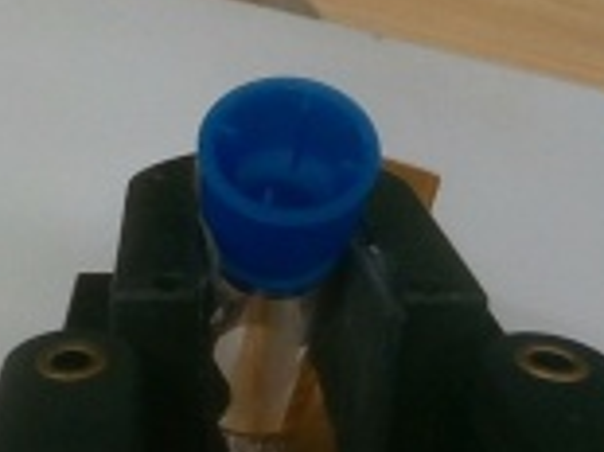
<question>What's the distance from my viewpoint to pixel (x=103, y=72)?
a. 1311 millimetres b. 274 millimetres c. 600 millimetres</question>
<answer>b. 274 millimetres</answer>
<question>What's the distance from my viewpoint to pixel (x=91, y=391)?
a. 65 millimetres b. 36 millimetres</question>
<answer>a. 65 millimetres</answer>
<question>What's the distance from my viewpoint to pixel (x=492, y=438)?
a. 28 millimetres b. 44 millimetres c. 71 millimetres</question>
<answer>c. 71 millimetres</answer>
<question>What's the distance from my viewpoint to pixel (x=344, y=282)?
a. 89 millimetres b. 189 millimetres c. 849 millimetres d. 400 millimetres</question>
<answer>a. 89 millimetres</answer>
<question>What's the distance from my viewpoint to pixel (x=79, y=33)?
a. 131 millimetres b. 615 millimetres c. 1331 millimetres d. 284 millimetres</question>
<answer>d. 284 millimetres</answer>
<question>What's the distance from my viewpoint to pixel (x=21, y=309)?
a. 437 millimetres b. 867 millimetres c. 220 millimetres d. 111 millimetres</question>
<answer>c. 220 millimetres</answer>
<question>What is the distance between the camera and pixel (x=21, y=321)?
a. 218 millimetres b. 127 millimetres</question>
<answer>a. 218 millimetres</answer>
